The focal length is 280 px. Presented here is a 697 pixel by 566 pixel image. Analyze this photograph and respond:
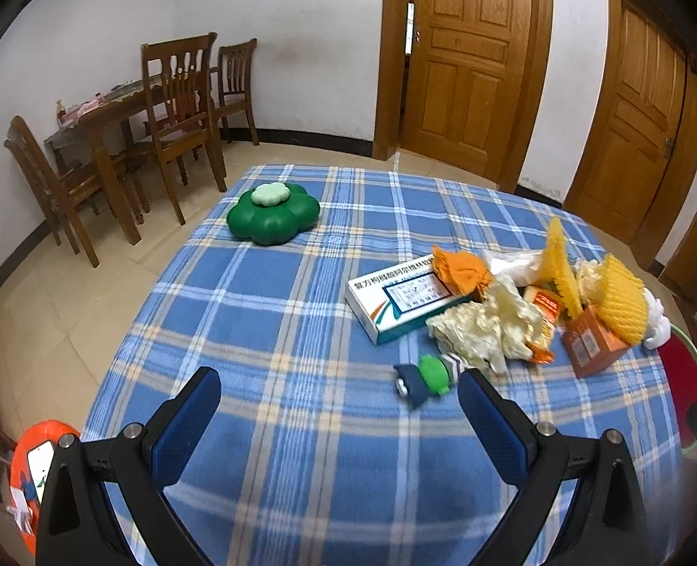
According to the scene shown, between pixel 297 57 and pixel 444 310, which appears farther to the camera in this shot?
pixel 297 57

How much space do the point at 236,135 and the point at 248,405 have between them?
2.528 m

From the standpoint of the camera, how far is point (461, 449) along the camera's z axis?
14.1cm

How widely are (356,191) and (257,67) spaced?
2090mm

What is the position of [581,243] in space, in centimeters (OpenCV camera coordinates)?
(34.6, -6.0, 30.9)

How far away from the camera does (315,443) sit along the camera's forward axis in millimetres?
145

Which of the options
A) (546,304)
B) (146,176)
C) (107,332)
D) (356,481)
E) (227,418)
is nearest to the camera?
(356,481)

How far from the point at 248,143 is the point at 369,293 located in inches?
95.47

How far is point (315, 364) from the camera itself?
0.597 ft

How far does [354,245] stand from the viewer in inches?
10.56

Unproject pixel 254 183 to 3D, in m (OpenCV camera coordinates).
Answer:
(-0.130, -0.139, 0.360)

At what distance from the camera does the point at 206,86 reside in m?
1.010

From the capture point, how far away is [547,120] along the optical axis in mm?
1129

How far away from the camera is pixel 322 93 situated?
1.635m

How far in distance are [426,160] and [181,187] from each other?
5.682ft

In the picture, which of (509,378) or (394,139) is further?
(394,139)

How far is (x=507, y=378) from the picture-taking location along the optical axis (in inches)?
6.86

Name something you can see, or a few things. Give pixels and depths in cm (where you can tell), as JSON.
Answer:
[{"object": "blue plaid tablecloth", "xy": [276, 315], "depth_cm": 20.8}, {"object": "dining table", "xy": [103, 150]}, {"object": "green flower-shaped container", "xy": [274, 214], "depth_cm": 25.6}]
